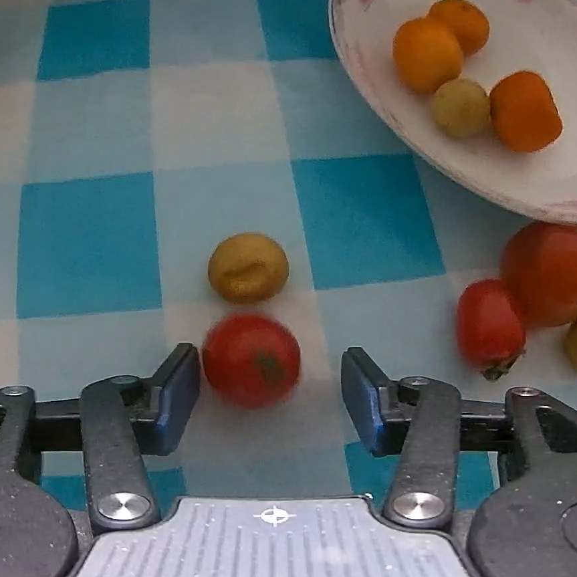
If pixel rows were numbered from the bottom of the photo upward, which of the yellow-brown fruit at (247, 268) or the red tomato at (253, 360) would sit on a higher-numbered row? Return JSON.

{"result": "the yellow-brown fruit"}

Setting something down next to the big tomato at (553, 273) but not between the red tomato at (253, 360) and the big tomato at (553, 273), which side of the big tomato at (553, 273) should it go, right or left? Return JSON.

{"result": "right"}

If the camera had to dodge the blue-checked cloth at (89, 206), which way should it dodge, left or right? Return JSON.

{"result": "right"}

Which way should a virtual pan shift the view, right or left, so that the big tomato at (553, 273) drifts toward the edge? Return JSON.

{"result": "left"}

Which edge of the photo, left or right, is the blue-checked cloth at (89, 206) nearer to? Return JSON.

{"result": "left"}

